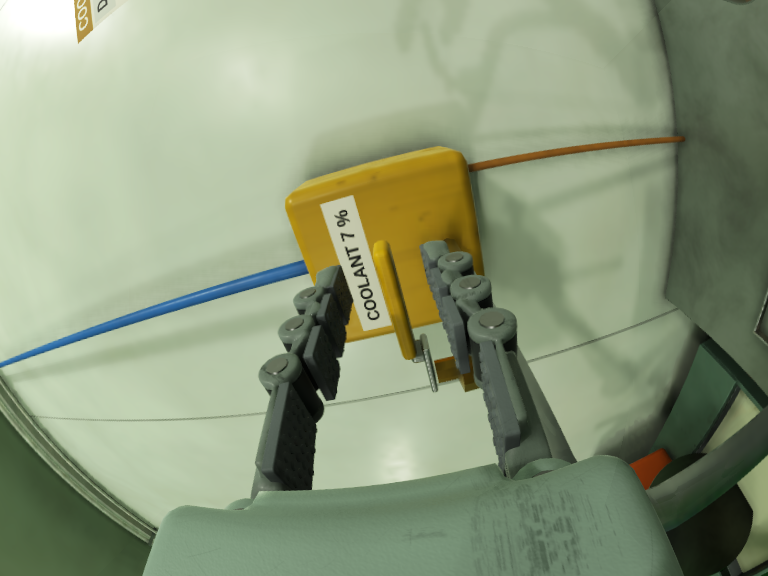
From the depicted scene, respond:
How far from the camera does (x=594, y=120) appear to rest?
35.6cm

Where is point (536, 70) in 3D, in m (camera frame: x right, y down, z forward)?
(0.201, -0.287, 0.330)

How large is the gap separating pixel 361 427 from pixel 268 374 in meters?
0.592

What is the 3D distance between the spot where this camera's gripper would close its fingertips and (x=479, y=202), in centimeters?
32.0

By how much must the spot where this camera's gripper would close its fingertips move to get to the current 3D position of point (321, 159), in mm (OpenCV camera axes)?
(-81, -166, 240)

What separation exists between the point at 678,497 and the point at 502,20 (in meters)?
0.484

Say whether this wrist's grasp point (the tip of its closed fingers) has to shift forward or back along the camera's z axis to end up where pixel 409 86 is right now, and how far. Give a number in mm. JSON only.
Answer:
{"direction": "forward", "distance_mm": 198}

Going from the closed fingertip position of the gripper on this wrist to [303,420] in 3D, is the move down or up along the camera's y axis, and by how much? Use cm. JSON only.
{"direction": "down", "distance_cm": 3.9}

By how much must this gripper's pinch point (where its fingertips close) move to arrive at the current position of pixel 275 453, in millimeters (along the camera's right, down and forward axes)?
(-27, 38, -82)

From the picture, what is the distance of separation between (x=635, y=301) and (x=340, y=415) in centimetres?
62.7

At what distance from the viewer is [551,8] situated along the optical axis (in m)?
0.282

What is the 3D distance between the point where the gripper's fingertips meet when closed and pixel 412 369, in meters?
0.429

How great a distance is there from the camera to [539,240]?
1.456 ft

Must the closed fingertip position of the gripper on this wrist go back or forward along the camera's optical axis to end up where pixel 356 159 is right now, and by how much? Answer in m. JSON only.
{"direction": "forward", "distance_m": 0.241}

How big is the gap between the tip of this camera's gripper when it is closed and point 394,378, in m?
0.442

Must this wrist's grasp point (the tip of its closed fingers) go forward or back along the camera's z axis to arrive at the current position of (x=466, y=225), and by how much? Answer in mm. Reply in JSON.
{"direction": "forward", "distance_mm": 181}

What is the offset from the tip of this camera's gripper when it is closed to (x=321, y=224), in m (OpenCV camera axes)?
(-0.066, -0.067, 0.179)

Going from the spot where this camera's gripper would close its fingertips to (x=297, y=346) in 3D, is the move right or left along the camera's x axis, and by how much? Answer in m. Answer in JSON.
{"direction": "left", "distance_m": 0.031}

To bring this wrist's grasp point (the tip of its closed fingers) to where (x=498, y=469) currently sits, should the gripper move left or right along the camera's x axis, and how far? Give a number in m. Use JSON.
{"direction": "right", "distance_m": 0.017}

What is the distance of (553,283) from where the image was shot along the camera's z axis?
0.478 m
